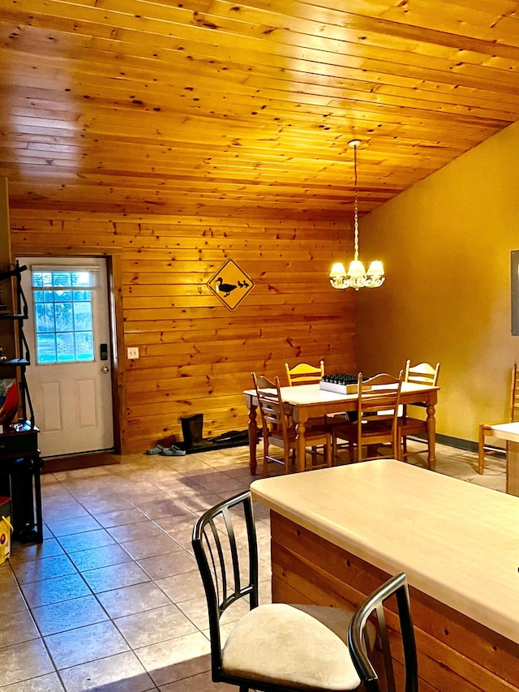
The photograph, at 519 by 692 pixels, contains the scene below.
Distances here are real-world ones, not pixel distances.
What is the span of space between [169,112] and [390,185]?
2916mm

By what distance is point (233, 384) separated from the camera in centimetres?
677

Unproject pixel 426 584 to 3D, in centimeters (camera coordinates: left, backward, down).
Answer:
(-36, -133, 51)

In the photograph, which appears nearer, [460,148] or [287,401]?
[287,401]

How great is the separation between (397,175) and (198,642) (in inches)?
191

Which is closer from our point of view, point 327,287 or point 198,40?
point 198,40

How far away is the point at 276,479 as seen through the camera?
212cm

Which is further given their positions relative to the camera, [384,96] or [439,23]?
[384,96]

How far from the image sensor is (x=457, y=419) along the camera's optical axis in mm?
6121

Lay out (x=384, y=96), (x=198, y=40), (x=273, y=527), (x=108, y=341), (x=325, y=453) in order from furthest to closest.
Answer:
1. (x=108, y=341)
2. (x=325, y=453)
3. (x=384, y=96)
4. (x=198, y=40)
5. (x=273, y=527)

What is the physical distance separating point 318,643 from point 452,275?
5098 mm

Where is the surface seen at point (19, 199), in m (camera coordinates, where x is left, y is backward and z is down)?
(2.11, -5.41, -1.29)

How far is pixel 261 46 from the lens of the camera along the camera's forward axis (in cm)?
357

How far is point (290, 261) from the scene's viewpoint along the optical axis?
23.0ft

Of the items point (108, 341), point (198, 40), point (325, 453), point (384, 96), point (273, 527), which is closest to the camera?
point (273, 527)

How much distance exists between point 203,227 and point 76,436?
8.18 ft

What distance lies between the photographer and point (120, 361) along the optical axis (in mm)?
6105

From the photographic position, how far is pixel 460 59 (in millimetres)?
4047

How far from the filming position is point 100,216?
5.96 m

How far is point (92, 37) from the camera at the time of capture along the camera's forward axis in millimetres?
3275

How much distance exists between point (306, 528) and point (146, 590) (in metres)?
1.77

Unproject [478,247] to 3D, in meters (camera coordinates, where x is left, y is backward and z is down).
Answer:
(-2.04, -5.77, -0.93)

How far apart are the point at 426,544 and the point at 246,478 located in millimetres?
3818
